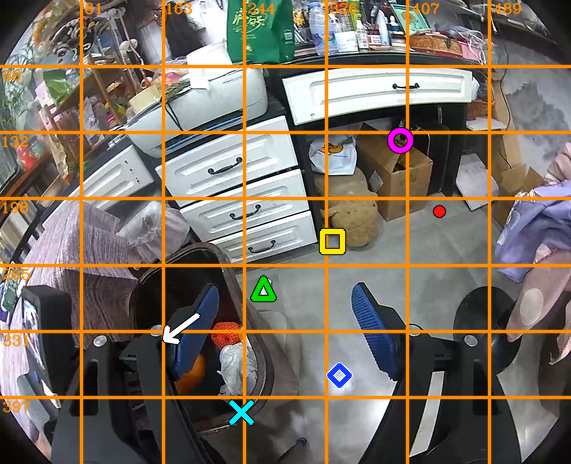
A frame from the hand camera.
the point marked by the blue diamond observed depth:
59 centimetres
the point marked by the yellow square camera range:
97 centimetres
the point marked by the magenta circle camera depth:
85 centimetres
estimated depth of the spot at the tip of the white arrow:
7 centimetres
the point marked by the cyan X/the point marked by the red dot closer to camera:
The point marked by the cyan X
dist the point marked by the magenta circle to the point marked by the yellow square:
57 centimetres
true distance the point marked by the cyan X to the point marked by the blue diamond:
55 centimetres
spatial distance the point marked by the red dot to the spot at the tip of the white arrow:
119 centimetres
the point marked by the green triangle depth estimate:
87 centimetres
